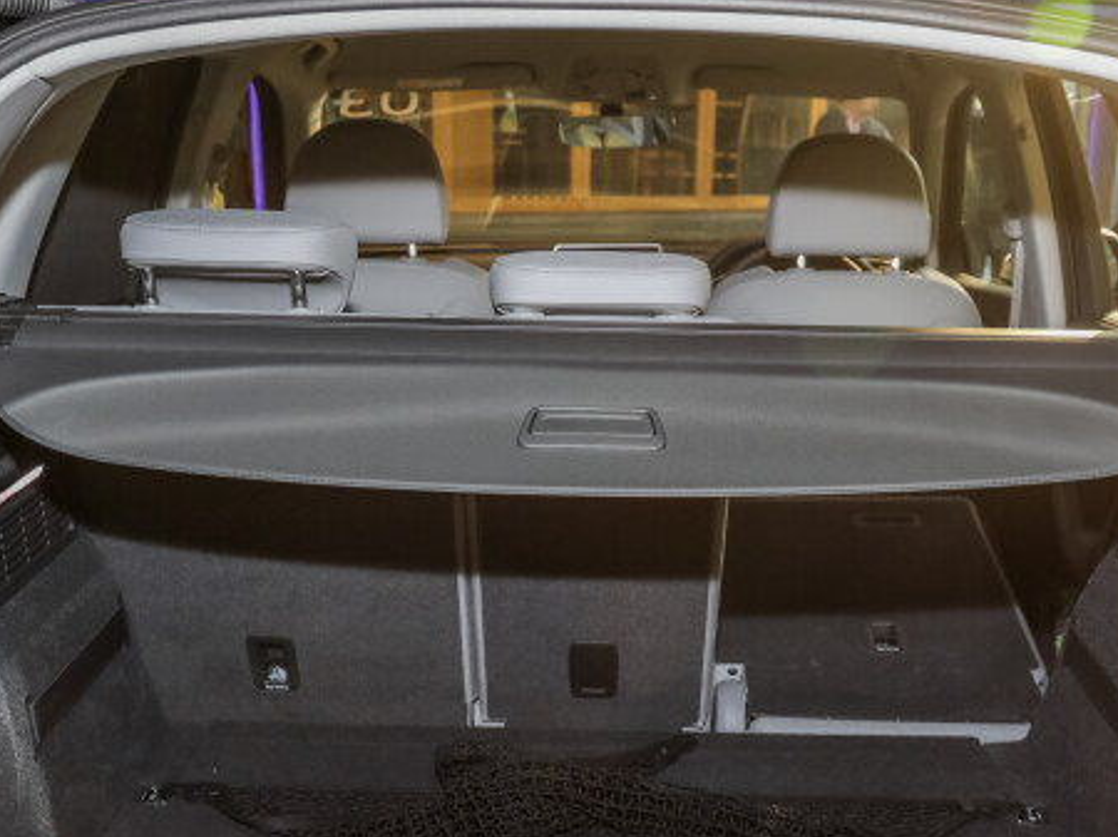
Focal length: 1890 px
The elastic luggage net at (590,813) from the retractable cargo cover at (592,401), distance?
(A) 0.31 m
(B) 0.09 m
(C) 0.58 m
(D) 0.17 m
C
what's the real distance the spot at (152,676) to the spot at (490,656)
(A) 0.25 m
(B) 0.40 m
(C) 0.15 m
B
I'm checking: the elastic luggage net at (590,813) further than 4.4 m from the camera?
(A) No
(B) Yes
A
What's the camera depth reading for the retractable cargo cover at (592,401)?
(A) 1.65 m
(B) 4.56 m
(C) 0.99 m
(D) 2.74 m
A
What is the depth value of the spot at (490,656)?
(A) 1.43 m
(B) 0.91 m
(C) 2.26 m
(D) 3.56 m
C
